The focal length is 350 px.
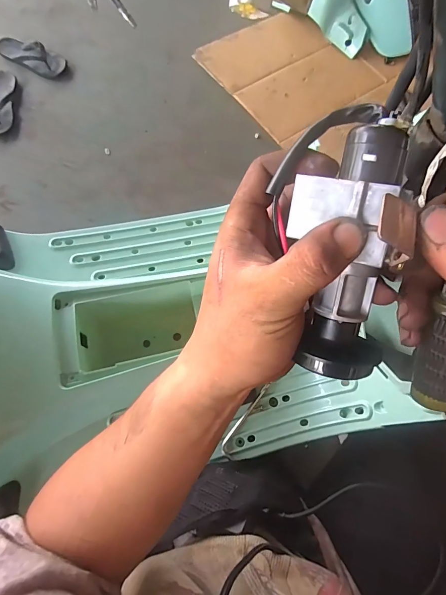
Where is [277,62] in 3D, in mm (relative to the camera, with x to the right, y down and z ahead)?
(189, -805, 1168)

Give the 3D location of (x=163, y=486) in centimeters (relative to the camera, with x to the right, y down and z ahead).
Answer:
(-3.8, 12.4, 23.4)

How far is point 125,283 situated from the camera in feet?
1.804

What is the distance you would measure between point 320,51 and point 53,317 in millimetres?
1236

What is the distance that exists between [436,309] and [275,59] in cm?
129.6

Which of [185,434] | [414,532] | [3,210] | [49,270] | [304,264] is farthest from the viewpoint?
[3,210]

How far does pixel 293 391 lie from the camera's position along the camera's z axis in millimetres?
494

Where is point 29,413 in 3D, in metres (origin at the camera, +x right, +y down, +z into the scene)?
(-0.231, 0.139, 0.435)

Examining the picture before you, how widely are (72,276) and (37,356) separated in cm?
14.7

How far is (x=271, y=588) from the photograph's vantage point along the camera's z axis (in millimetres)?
302

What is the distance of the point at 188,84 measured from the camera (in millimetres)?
1148

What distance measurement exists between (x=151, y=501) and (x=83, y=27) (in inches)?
62.95

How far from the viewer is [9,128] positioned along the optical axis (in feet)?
3.619

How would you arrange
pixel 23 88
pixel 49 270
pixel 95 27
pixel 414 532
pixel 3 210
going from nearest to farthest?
pixel 414 532 < pixel 49 270 < pixel 3 210 < pixel 23 88 < pixel 95 27

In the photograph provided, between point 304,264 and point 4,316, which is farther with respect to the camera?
point 4,316

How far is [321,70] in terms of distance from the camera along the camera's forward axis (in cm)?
113.5

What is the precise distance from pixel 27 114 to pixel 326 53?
3.274 feet

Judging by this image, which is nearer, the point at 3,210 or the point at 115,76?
the point at 3,210

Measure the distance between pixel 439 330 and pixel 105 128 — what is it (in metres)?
1.165

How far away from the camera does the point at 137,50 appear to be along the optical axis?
119.6 cm

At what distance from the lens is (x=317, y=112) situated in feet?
3.502

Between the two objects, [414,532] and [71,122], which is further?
[71,122]

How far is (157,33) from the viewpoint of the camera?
1.213 metres
